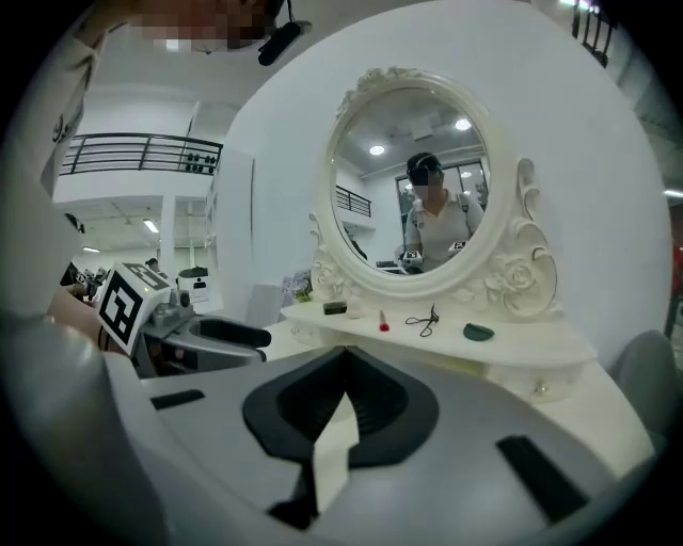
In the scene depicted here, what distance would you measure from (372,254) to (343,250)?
0.299 ft

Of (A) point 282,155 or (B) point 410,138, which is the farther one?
(A) point 282,155

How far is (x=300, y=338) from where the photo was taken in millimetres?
454

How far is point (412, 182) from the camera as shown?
371 mm

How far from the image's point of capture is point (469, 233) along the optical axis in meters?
0.29

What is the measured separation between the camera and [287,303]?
0.69 meters

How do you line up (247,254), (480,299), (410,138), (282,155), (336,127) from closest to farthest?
(480,299) → (410,138) → (336,127) → (282,155) → (247,254)

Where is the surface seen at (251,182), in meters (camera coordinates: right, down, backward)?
(-0.703, -0.652, -1.031)

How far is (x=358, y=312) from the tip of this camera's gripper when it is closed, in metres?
0.29

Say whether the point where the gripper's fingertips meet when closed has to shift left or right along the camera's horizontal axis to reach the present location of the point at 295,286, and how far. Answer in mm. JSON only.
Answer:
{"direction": "left", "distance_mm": 180}

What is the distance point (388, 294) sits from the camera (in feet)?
1.25

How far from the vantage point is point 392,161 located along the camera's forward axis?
0.40 metres

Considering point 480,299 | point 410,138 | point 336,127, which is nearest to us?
point 480,299

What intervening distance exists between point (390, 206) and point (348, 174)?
0.19m

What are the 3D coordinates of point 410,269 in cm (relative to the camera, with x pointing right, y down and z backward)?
(16.4, 0.0, -38.5)

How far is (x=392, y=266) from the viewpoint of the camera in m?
0.42

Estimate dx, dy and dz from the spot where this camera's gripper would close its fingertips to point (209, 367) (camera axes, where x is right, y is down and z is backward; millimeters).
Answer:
(-117, 37, -2)

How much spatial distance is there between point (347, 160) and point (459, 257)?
1.475 feet

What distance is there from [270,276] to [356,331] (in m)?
0.71

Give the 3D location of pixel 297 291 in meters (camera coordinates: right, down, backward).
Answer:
(-0.177, 0.084, -0.584)

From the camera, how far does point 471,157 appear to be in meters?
0.26

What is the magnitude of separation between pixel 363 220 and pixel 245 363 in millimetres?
445

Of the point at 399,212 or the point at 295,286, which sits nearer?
the point at 399,212

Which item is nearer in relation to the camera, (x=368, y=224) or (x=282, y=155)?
(x=368, y=224)

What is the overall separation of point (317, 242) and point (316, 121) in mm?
549

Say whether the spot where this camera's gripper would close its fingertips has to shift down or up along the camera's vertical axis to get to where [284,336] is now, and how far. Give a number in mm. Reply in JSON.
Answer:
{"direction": "down", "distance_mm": 176}

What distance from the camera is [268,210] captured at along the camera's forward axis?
33.83 inches
